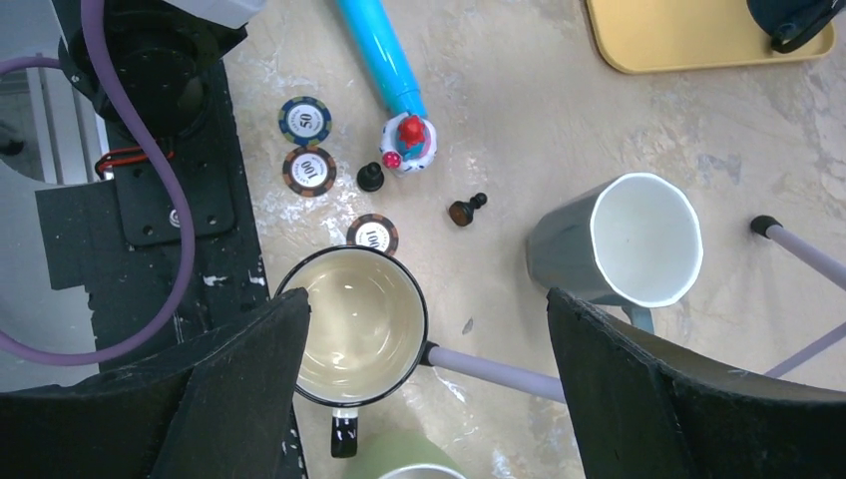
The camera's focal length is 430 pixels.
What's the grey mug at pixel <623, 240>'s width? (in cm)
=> 11.2 centimetres
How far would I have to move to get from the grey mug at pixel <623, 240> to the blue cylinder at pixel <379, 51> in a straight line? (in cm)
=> 23.0 centimetres
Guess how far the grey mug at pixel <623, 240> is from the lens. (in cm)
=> 31.7 centimetres
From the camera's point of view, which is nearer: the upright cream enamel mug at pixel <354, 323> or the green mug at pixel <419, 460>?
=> the green mug
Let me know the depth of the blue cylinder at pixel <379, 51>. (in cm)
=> 32.7 centimetres
